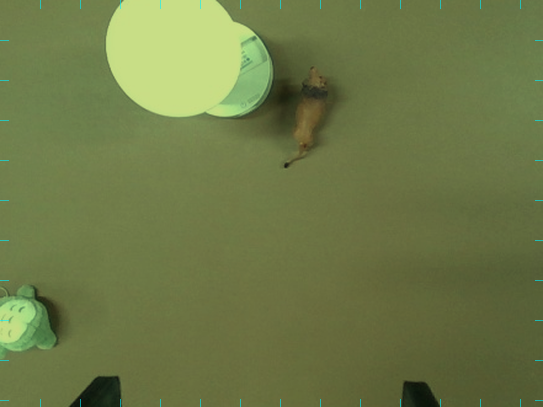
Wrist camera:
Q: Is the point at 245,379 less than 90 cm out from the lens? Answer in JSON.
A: {"value": true}
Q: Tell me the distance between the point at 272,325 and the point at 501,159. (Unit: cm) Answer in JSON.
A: {"value_cm": 39.2}
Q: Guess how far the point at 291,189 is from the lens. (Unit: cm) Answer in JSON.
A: {"value_cm": 66.1}
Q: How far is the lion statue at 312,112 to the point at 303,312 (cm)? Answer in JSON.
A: {"value_cm": 28.6}
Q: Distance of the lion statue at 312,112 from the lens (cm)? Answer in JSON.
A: {"value_cm": 58.7}
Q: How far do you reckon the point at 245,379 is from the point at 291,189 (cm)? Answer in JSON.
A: {"value_cm": 29.5}
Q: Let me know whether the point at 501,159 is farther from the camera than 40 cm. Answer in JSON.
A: {"value": true}
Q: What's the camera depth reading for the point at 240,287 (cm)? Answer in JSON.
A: {"value_cm": 68.7}
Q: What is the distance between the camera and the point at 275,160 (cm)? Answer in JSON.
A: {"value_cm": 65.8}
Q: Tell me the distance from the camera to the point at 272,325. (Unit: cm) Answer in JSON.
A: {"value_cm": 69.1}
